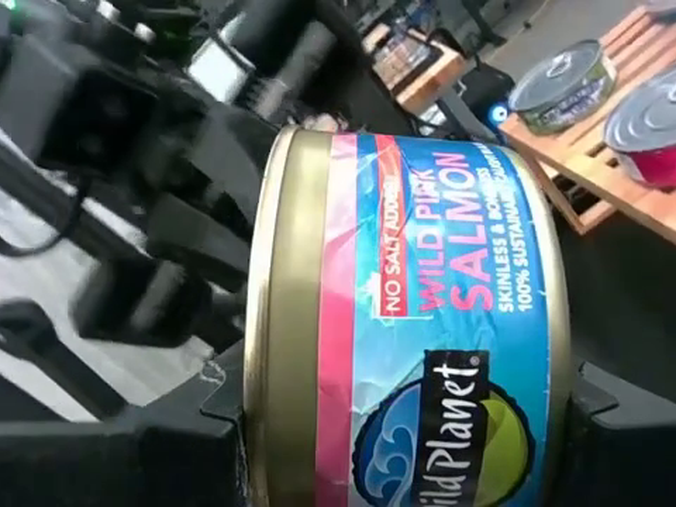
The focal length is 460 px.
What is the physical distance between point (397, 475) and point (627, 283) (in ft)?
1.560

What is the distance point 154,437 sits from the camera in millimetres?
40

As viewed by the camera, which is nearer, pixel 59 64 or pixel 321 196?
pixel 321 196

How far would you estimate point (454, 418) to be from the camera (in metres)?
0.067

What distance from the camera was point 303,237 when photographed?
0.071 metres

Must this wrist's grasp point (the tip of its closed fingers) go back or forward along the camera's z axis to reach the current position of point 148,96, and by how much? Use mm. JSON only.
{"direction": "forward", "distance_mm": 78}

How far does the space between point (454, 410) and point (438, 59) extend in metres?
1.624

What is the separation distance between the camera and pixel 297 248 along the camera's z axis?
7.0 centimetres

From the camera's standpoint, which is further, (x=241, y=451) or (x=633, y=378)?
(x=633, y=378)

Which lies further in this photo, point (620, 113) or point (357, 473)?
point (620, 113)

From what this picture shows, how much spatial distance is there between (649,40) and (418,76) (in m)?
1.246

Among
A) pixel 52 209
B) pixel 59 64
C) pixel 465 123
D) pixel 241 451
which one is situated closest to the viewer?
pixel 241 451

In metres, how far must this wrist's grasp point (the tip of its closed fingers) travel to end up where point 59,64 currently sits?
0.154

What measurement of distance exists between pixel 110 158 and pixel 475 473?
0.184 meters

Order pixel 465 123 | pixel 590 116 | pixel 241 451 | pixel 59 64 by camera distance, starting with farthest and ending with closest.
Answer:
pixel 465 123 → pixel 590 116 → pixel 59 64 → pixel 241 451

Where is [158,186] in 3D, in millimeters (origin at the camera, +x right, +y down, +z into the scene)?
(-77, -29, 198)

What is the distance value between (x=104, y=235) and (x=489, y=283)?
0.577 metres

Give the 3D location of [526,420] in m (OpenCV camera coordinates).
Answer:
(0.028, 0.024, 0.067)

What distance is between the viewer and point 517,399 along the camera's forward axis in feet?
0.218

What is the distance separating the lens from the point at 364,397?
0.066 meters

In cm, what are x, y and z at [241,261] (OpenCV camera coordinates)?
(-3.9, 0.3, 18.6)

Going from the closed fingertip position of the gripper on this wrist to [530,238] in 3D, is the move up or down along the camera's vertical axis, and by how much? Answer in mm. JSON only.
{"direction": "up", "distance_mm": 21}

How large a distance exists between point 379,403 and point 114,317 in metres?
0.188

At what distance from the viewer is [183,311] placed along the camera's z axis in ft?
0.779

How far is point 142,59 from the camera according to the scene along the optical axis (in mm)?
190

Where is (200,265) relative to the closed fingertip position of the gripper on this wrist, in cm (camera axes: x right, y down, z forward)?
(-7.3, -1.3, 9.5)

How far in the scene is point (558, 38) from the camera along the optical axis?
9.000ft
